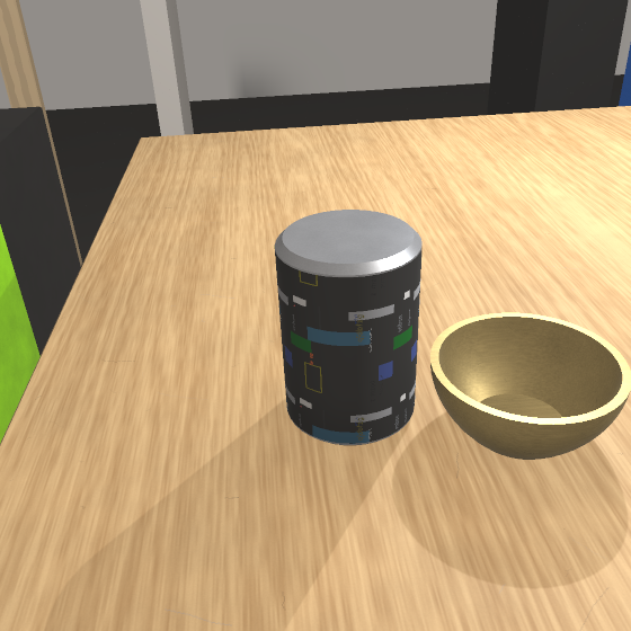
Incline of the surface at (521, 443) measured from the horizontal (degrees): 68
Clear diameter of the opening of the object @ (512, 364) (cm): 9.2
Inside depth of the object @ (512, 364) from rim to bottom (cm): 4.1
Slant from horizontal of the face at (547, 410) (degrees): 2
